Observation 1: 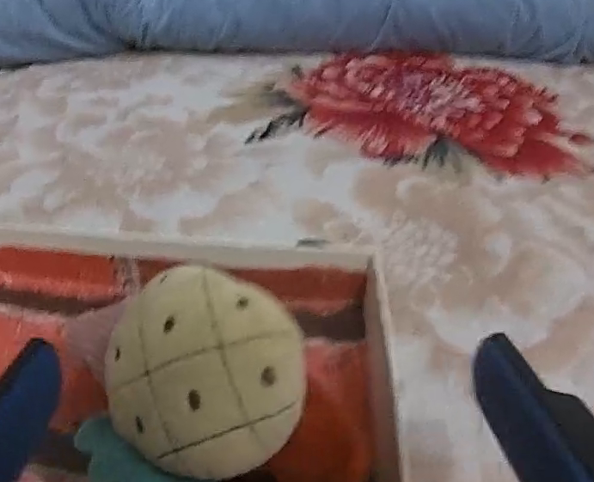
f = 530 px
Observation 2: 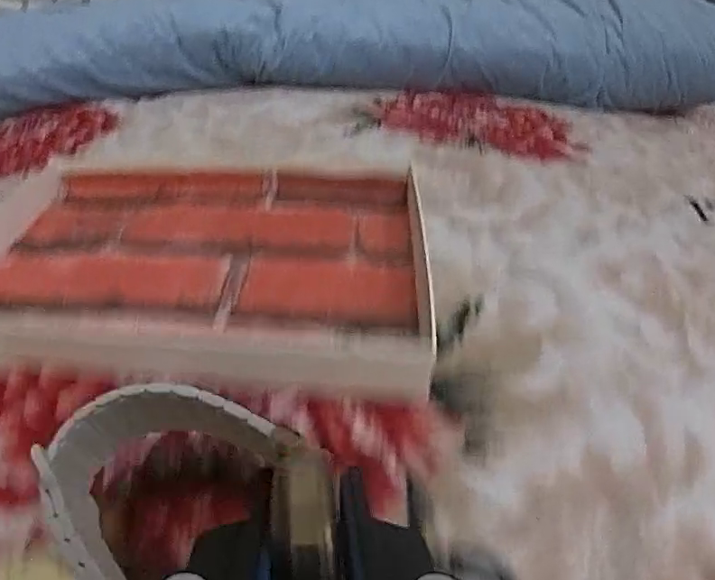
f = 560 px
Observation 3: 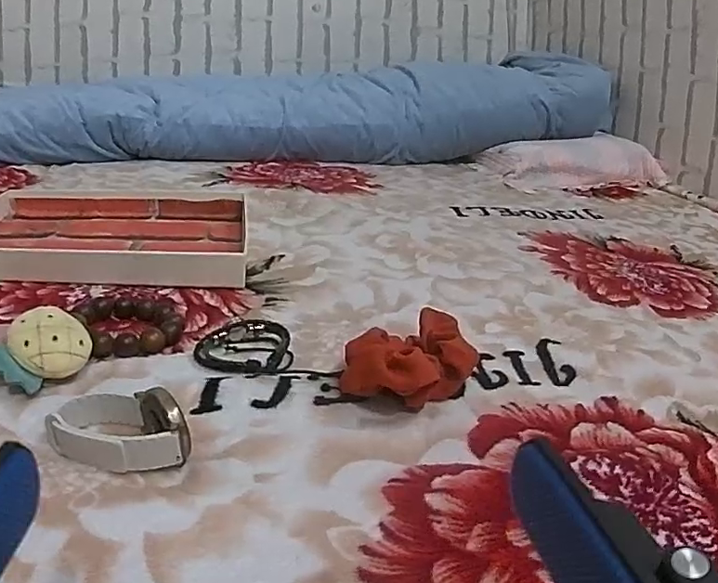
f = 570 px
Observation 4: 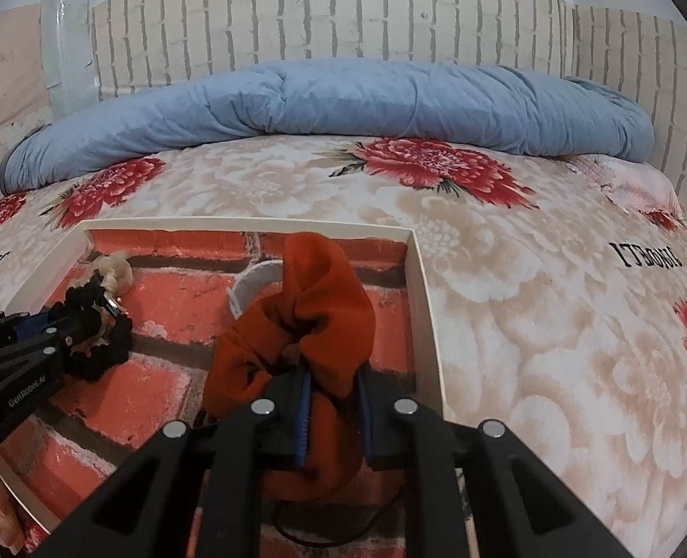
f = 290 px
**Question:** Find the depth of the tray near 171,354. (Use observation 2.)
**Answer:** 10.7 in

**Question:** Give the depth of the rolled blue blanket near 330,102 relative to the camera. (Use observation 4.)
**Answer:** 17.7 in

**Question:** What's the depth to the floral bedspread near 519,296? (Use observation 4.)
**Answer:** 7.4 in

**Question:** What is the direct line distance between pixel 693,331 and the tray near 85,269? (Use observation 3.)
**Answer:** 23.5 in

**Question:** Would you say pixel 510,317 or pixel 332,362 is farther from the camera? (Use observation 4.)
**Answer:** pixel 510,317

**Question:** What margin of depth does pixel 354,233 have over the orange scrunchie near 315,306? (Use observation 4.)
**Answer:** 4.2 in

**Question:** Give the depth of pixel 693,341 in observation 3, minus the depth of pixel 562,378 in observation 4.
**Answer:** 13.6 in

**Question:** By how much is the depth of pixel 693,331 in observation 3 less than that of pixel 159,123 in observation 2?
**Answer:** 5.5 in

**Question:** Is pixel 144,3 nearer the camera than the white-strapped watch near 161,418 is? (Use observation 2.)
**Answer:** no

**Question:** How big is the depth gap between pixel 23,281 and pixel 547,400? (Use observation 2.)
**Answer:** 2.8 in

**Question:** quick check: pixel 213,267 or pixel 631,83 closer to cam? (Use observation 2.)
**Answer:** pixel 213,267

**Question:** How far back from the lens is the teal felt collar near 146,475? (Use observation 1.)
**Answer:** 5.2 in

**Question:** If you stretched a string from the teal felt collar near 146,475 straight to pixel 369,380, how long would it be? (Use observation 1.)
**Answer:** 4.5 in

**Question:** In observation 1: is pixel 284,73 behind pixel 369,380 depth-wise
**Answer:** yes

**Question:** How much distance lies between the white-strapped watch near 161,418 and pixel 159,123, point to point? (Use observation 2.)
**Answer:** 24.0 in

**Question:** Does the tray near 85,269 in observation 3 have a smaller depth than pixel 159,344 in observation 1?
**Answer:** no

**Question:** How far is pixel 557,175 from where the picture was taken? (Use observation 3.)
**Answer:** 42.7 in

